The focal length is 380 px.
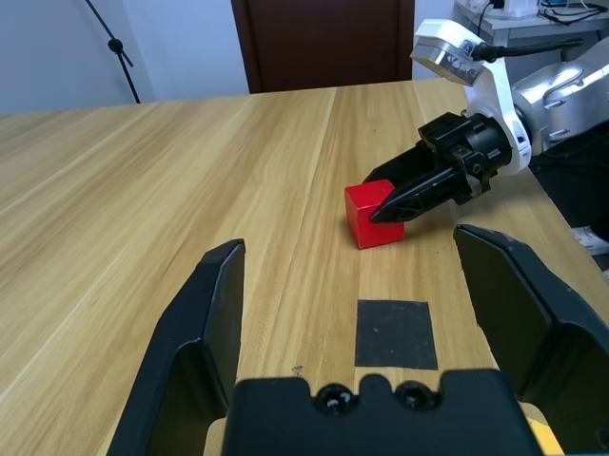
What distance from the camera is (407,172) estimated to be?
34.3 cm

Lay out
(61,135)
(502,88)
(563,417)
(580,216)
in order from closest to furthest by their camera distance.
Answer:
(563,417) → (502,88) → (61,135) → (580,216)

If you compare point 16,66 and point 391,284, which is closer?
point 391,284

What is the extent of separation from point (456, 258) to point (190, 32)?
1930mm

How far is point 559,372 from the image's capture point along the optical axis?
0.250ft

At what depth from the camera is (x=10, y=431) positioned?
0.699ft

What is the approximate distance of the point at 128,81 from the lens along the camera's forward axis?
1.786 m

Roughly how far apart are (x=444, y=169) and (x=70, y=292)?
1.046ft

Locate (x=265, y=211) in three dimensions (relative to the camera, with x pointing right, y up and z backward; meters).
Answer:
(-0.042, 0.018, -0.374)

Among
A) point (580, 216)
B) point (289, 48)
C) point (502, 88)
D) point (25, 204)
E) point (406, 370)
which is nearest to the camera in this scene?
point (406, 370)

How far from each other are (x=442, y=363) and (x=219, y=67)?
6.400 ft

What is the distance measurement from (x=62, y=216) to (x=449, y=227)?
404mm

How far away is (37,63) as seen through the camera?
53.91 inches

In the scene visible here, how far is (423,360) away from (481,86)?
0.201 m

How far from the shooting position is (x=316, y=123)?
539 millimetres

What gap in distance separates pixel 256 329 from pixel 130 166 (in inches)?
13.47

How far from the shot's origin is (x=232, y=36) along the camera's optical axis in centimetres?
175.9

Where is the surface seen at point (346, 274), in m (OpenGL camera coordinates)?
(0.030, -0.035, -0.293)

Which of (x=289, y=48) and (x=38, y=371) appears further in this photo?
(x=289, y=48)

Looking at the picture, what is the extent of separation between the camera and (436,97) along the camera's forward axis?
57.6cm

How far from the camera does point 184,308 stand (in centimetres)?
8.3

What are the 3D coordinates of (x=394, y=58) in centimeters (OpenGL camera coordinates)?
(37.6, 75.1, -163.8)

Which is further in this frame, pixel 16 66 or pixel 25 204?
pixel 16 66
